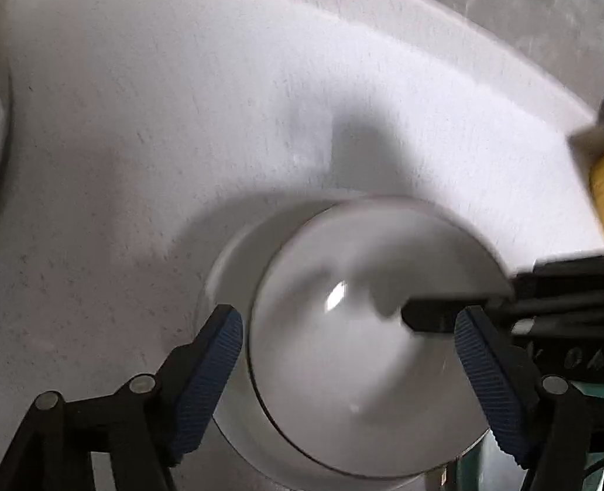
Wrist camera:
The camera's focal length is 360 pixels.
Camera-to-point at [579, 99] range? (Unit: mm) about 469 millimeters
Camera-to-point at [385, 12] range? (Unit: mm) about 382 millimeters
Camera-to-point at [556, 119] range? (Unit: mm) about 505 millimeters
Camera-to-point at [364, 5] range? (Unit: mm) about 374 millimeters
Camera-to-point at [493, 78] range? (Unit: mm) about 453 millimeters
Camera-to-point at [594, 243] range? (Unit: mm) about 456 millimeters
